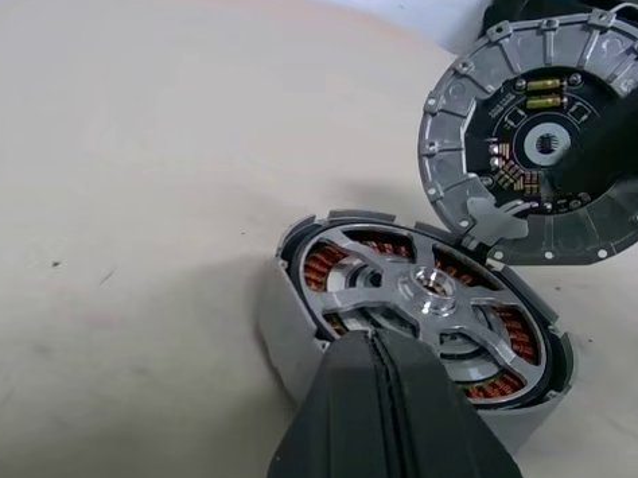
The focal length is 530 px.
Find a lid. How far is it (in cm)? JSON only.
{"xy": [516, 101], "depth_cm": 16.3}
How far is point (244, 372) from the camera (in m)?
0.153
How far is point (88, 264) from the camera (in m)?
0.167
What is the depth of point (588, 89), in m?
0.156
